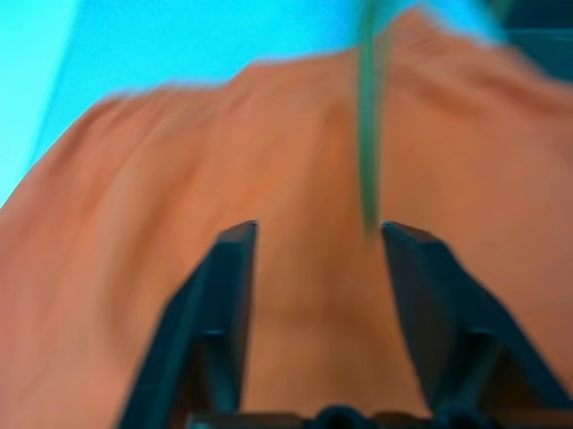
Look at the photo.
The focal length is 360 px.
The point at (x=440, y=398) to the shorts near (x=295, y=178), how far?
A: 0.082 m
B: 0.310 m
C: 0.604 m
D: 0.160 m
D
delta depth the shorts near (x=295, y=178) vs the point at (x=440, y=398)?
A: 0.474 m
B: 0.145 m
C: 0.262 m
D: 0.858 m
B
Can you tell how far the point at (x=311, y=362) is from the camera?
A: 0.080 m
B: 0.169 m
B
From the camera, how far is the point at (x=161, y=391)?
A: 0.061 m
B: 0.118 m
A
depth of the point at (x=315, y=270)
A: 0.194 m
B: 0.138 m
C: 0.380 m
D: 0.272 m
A
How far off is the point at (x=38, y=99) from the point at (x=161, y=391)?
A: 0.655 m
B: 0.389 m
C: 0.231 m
B
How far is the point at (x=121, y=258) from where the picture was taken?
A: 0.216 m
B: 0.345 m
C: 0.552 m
A
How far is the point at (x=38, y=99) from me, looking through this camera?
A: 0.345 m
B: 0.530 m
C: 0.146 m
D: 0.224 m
A
